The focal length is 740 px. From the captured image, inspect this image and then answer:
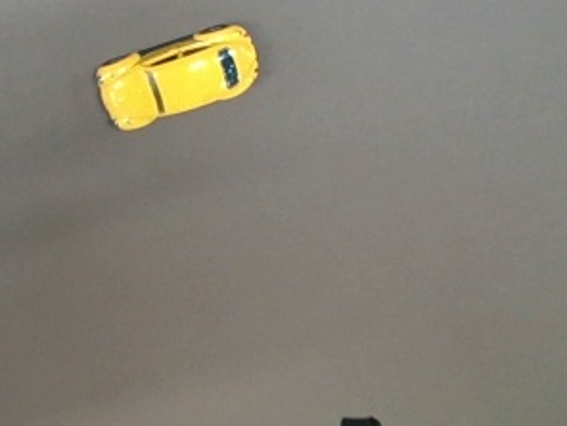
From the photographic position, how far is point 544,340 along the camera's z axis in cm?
63.3

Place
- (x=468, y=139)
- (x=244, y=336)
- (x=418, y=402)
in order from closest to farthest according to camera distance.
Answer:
(x=468, y=139) < (x=244, y=336) < (x=418, y=402)

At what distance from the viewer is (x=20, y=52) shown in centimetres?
47.4

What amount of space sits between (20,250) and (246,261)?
0.169 m

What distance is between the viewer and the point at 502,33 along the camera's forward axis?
1.708ft

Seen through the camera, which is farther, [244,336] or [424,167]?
[244,336]

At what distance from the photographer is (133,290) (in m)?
0.561

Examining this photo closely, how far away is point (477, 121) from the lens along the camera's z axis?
54.5 cm

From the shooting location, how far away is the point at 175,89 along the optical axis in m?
0.472

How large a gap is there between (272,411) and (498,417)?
0.190m

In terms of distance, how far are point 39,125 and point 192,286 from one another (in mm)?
168

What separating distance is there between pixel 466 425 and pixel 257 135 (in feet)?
1.033

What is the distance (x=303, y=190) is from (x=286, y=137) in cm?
4.4

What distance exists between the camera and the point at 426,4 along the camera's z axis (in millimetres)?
504

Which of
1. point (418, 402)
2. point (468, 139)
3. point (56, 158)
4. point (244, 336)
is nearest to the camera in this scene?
point (56, 158)

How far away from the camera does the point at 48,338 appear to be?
0.568 meters

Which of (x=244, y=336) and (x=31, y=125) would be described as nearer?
(x=31, y=125)

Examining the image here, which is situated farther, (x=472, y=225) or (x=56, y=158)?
(x=472, y=225)

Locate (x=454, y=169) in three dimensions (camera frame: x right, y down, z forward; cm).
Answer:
(12.2, -3.2, 55.8)

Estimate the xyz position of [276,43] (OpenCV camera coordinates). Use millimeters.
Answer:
(-5, -115, 500)

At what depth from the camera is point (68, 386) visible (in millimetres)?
588

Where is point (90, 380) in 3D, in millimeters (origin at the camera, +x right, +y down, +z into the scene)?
(-155, 135, 589)

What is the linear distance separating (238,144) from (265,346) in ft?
0.558
